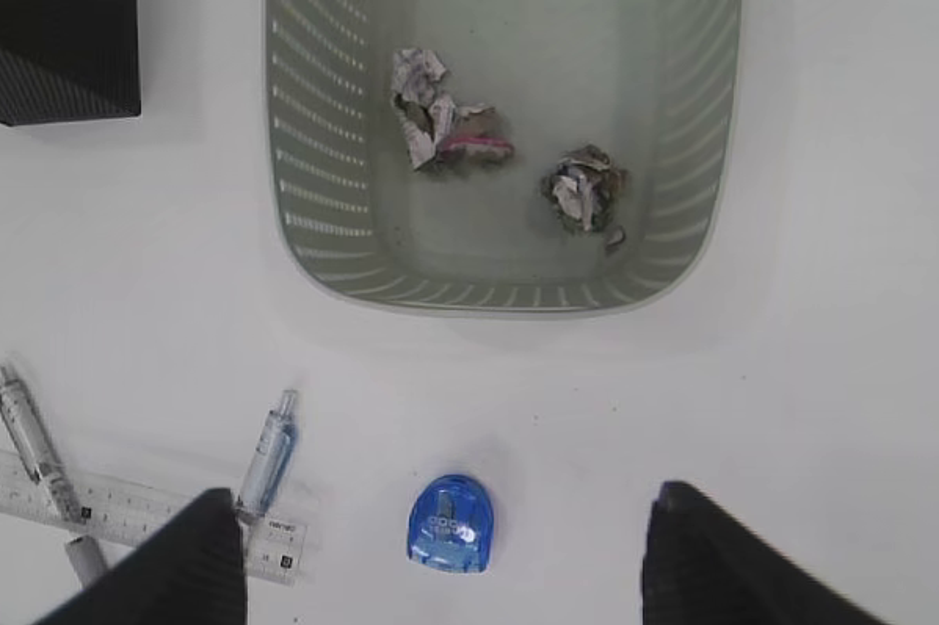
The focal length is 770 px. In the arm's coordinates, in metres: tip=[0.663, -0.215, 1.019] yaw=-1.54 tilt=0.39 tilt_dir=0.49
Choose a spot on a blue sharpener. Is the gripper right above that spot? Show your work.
Blue sharpener: at (452, 525)
Where the gripper would land: (519, 362)
Offset right in the picture ≈ -0.028 m
Offset up in the picture ≈ -0.068 m
Picture right, in the arm's axes = (cos(yaw), sin(yaw)) = (cos(-1.54), sin(-1.54)) = (0.031, -1.000)
Picture up, in the arm's axes = (-sin(yaw), cos(yaw)) = (1.000, 0.031)
Move = offset right × picture right + offset up × picture up = -0.028 × (0.031, -1.000) + (-0.068) × (1.000, 0.031) = (-0.069, 0.026) m
Target = tip + move = (0.663, -0.215) + (-0.069, 0.026) = (0.594, -0.189) m
Length of the move = √((-0.069)² + 0.026²) = 0.074 m
Lined up (within 0.02 m)? 0.074 ≥ 0.02, so no
